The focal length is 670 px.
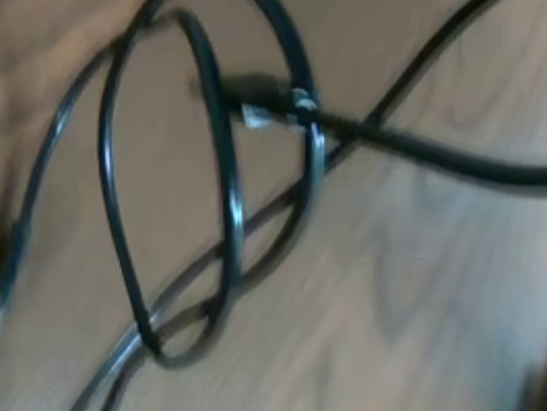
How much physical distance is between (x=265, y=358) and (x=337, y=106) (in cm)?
16.0

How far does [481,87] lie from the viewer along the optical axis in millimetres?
535

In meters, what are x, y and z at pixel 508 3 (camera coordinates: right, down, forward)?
(0.196, -0.171, 0.606)

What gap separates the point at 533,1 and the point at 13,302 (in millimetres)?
565

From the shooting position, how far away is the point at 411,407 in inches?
15.34

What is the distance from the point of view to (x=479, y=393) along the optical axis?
440 millimetres

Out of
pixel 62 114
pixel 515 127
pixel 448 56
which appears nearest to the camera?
pixel 62 114

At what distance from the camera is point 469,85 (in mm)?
523

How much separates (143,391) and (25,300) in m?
0.063

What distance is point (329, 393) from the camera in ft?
1.130

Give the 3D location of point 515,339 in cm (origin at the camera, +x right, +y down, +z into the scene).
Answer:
(16.4, 9.3, 48.6)

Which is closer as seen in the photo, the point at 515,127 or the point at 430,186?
the point at 430,186

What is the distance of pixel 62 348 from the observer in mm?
246

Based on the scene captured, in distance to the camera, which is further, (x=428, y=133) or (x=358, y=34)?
(x=428, y=133)

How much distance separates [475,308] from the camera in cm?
45.9

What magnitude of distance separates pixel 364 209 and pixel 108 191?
17.3 cm

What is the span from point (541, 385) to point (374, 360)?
0.187 meters

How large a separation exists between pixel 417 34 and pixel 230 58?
189 mm

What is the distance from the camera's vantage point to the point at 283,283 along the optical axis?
1.112 feet

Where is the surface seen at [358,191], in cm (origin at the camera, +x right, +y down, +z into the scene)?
(4.7, -0.8, 39.9)

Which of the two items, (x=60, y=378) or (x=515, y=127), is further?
(x=515, y=127)

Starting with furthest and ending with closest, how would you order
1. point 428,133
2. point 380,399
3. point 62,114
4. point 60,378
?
point 428,133, point 380,399, point 62,114, point 60,378

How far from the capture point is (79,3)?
28.7 centimetres
